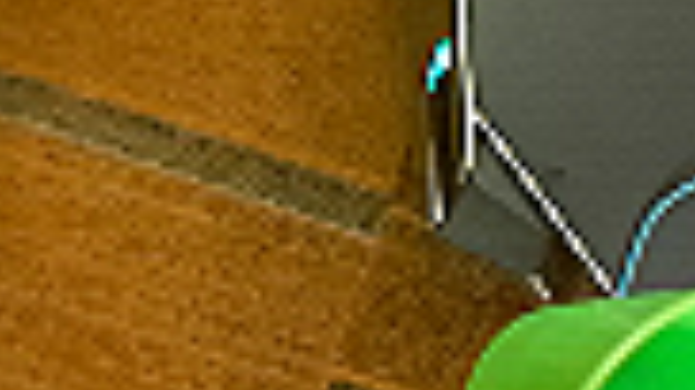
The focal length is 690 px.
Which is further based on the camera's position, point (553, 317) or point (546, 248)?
point (546, 248)

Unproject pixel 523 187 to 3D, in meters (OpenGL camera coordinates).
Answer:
(0.102, 0.005, -0.398)

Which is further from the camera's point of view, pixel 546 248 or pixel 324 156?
pixel 324 156

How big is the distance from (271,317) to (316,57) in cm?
27.1

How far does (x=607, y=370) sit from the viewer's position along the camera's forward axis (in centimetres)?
12.6

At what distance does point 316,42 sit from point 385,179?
0.16 m

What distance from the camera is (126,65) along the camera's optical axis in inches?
27.80

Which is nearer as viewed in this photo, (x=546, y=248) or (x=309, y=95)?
(x=546, y=248)

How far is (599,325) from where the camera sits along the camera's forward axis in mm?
144

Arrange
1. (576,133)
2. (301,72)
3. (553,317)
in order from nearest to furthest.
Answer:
(553,317) → (576,133) → (301,72)

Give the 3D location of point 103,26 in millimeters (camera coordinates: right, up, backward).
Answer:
(-246, 170, -704)

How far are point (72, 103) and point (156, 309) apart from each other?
0.743ft

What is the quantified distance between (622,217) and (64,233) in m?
0.55

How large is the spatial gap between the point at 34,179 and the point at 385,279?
37.1 cm

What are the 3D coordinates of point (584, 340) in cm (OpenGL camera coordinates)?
(4.8, -3.0, -14.1)

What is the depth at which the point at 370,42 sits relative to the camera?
0.70m

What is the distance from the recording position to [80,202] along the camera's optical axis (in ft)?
2.35

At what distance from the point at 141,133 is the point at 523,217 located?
444 millimetres

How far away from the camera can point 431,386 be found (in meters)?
0.73

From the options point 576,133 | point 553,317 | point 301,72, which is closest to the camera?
point 553,317

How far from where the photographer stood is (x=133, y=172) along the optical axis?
2.339 ft

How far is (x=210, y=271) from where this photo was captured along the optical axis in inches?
28.37

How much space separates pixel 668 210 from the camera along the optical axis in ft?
1.32
